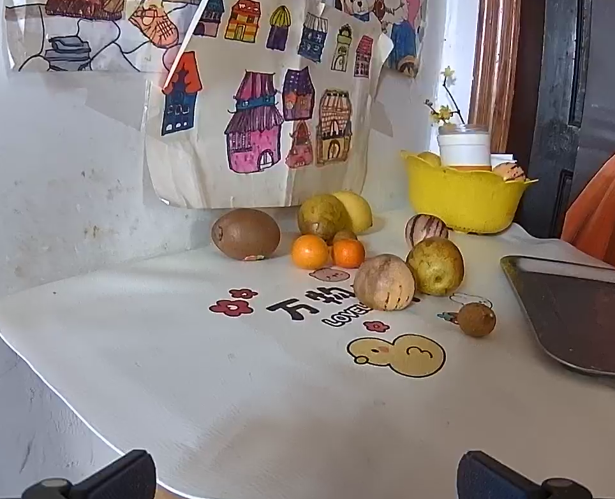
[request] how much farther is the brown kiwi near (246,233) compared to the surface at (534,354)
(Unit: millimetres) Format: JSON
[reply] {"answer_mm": 115}
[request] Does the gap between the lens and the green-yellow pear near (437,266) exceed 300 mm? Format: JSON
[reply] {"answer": true}
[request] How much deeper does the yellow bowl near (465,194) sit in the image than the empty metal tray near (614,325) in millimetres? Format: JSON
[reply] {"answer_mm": 255}
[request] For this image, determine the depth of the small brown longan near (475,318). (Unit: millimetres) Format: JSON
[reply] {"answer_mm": 325}
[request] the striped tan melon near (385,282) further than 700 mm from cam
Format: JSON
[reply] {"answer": false}
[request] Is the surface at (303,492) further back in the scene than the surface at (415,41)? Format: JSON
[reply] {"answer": false}
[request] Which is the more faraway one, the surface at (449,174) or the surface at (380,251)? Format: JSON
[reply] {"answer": "surface at (449,174)"}
